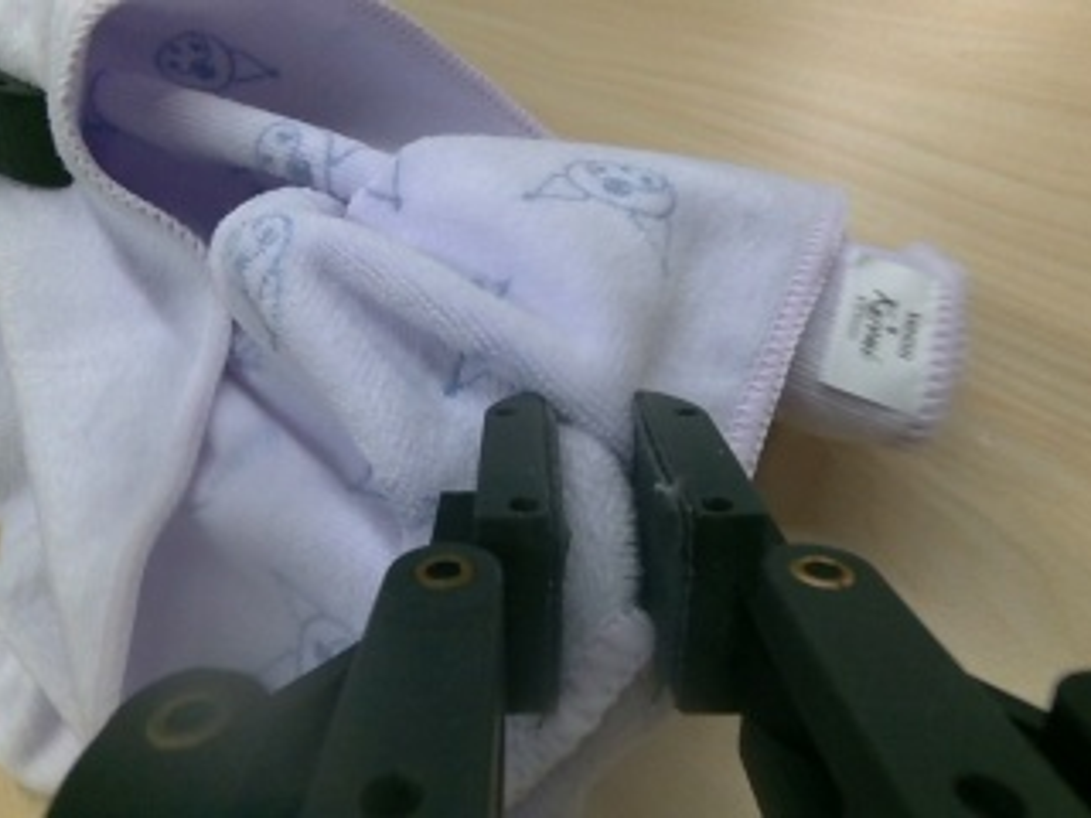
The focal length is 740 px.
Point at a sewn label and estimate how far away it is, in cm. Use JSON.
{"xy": [877, 359], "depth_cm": 13.7}
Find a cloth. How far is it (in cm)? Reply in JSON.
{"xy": [325, 264], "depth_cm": 12.3}
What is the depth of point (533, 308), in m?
0.123
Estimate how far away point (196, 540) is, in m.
0.122
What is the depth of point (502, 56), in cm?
36.7
